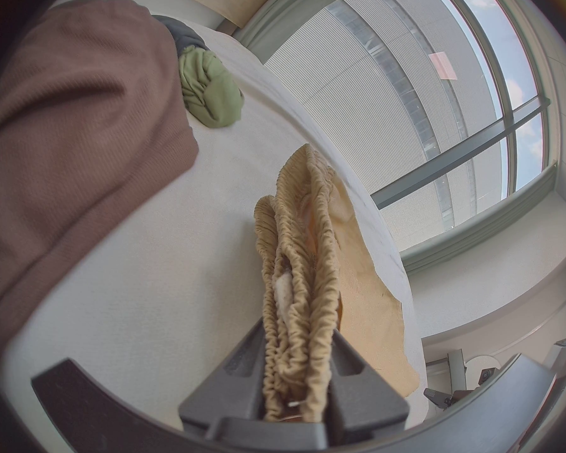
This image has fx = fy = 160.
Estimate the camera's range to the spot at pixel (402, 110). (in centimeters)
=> 82.5 cm
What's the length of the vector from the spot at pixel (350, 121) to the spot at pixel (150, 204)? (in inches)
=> 49.8 in
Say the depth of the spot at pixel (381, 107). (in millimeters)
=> 857 mm
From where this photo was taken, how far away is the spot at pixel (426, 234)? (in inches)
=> 52.0 in
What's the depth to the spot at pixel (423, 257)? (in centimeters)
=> 136.8 cm
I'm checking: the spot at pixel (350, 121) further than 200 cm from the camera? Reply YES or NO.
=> NO
